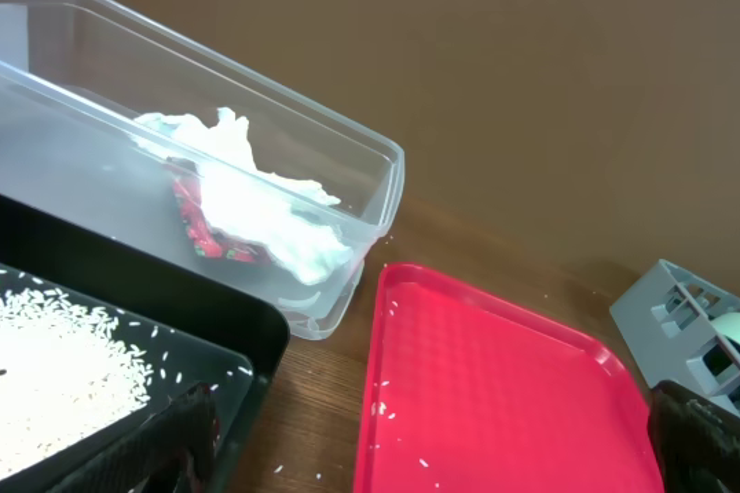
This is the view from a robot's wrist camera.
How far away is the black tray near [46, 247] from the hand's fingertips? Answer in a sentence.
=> I'd put it at 27.7 centimetres.
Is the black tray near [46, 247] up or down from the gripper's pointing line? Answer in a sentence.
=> Move the gripper down.
